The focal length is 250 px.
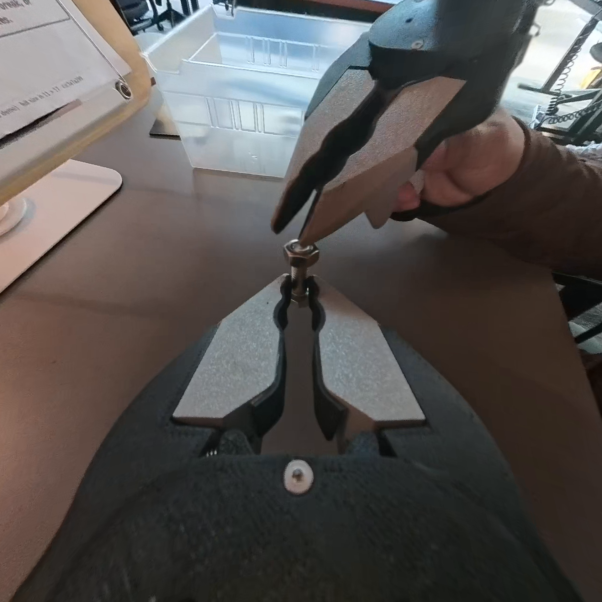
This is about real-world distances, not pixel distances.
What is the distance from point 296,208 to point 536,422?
21.6cm

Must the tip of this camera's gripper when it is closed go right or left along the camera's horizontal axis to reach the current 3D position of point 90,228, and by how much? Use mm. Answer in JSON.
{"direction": "left", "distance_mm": 200}

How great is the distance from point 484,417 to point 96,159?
462mm

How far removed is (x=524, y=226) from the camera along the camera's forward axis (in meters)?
0.234

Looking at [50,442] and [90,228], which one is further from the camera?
[90,228]

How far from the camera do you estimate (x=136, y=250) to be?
0.758 feet

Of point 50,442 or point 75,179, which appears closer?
point 50,442

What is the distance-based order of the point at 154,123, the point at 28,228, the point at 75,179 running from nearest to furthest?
the point at 28,228
the point at 75,179
the point at 154,123

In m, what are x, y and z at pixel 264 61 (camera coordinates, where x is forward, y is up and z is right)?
(0.360, 0.341, -0.052)

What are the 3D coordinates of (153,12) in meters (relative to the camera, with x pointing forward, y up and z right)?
(2.049, 2.339, -1.195)

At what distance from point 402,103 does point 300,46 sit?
1.131 ft

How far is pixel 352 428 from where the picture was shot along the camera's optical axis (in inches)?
2.66

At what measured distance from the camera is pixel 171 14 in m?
2.719

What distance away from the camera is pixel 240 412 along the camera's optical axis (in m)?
0.066

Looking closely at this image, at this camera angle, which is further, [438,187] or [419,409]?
[438,187]

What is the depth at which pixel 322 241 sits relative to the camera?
25.5 cm

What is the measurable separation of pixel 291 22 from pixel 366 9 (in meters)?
1.228

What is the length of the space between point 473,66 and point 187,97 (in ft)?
0.776

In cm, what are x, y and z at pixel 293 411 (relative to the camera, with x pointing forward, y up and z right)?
(16.8, -7.3, -0.5)

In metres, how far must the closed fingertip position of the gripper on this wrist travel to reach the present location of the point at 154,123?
0.367

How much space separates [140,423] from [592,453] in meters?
0.264

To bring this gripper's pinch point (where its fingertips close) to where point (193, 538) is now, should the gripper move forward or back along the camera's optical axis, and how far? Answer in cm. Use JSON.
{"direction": "back", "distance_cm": 11.0}

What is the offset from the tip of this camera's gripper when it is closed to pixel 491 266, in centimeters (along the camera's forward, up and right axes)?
(10.0, 1.9, 19.1)

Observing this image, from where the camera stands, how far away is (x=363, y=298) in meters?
0.220

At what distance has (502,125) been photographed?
17.1 cm

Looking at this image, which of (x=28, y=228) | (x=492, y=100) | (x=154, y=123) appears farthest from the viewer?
(x=154, y=123)

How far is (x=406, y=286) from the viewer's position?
0.231 m
